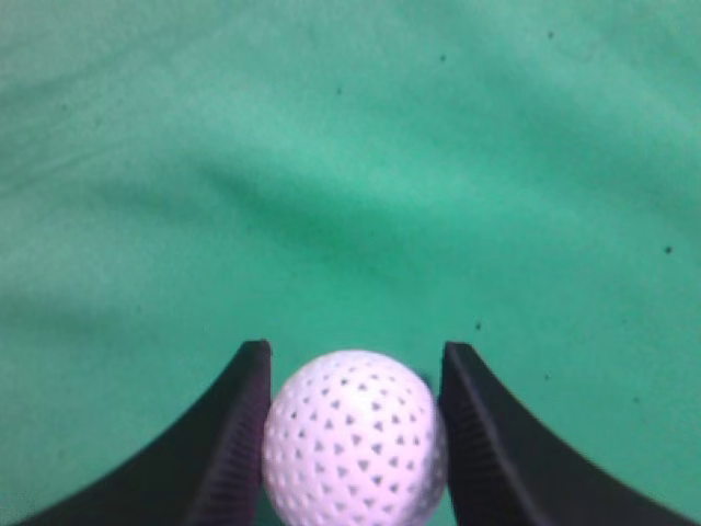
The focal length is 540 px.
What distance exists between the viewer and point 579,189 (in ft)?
0.453

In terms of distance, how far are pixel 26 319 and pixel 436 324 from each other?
0.322 feet

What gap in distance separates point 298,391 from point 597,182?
0.092 metres

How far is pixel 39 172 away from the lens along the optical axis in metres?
0.121

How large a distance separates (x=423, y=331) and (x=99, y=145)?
0.292 ft

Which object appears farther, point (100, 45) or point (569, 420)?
point (569, 420)

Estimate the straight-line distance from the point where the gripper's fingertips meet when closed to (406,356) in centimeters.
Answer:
2.3

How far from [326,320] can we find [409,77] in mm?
62

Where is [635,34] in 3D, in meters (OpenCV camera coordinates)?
(0.070, -0.051, 0.133)

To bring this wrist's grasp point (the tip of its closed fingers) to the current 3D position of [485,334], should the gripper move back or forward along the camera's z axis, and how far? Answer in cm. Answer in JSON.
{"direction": "forward", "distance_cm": 2.1}

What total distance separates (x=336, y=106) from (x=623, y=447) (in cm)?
12.3

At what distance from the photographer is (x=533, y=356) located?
145 millimetres

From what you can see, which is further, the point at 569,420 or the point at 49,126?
the point at 569,420

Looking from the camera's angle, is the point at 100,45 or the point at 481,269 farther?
the point at 481,269

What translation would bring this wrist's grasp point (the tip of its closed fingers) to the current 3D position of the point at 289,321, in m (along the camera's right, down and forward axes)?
(-0.017, -0.013, 0.014)

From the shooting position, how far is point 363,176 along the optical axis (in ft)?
0.427

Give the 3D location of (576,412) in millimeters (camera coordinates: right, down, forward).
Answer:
(62, 46, 149)

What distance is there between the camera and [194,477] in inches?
2.73

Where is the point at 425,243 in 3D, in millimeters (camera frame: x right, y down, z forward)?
(19, 0, 135)

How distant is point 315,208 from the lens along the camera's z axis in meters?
0.130

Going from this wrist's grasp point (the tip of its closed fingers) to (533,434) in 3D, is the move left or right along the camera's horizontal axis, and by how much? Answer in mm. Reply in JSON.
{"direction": "right", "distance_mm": 26}

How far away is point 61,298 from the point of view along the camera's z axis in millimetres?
126

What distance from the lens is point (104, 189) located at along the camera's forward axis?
0.123 metres

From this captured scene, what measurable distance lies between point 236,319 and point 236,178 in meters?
0.035

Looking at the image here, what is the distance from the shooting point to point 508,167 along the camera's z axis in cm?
13.4
